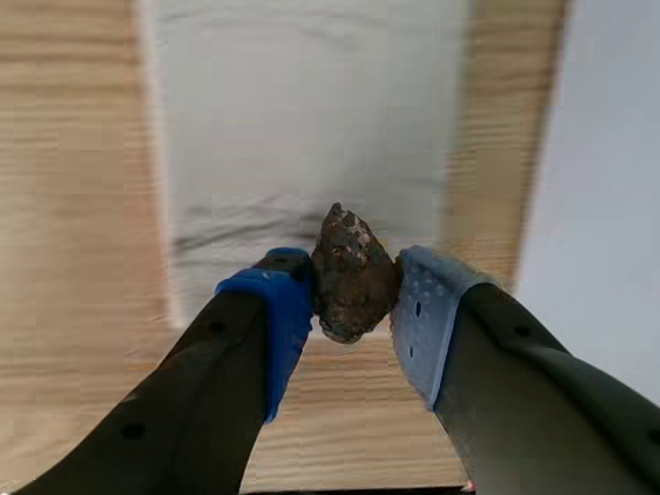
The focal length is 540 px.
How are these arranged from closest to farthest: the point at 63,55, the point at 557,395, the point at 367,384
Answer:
the point at 557,395 → the point at 63,55 → the point at 367,384

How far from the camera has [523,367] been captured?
92 mm

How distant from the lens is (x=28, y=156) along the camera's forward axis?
115 millimetres

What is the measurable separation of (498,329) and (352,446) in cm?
7.7

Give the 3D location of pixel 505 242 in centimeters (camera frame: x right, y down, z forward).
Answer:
(4.2, -0.1, 13.3)

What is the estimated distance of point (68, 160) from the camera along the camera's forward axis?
0.116 meters

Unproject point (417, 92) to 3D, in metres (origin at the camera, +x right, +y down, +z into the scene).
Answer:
(0.016, -0.029, 0.104)

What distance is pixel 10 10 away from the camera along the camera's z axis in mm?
103

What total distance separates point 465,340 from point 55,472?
2.96 inches

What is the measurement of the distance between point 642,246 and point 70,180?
0.450 feet

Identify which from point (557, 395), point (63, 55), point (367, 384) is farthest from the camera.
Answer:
point (367, 384)

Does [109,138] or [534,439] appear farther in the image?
[109,138]

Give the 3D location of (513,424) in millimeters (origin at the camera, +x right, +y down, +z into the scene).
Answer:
(33, 32, 96)

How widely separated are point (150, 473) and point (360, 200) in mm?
66

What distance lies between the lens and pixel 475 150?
0.123 meters

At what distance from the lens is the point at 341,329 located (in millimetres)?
131

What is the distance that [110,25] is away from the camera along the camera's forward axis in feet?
0.346

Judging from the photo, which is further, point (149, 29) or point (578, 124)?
point (578, 124)

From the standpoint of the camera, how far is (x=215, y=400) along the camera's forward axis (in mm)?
88

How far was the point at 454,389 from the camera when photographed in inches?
4.52

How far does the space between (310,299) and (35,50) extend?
78 millimetres

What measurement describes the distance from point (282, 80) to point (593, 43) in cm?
6.5

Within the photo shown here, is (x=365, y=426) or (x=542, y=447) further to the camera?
(x=365, y=426)
